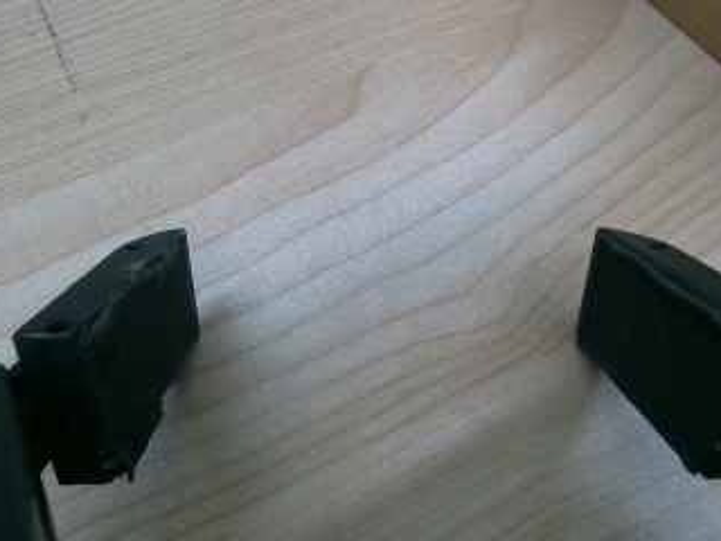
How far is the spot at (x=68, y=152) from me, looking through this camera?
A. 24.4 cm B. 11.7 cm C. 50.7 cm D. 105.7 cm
B
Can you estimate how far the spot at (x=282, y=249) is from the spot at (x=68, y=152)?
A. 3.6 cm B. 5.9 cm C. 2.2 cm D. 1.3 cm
B
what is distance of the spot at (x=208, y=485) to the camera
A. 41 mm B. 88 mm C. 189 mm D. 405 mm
B
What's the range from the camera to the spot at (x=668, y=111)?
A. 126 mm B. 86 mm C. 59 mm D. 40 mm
A
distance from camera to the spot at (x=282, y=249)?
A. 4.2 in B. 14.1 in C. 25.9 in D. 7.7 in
A
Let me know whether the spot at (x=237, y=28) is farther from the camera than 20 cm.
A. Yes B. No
B
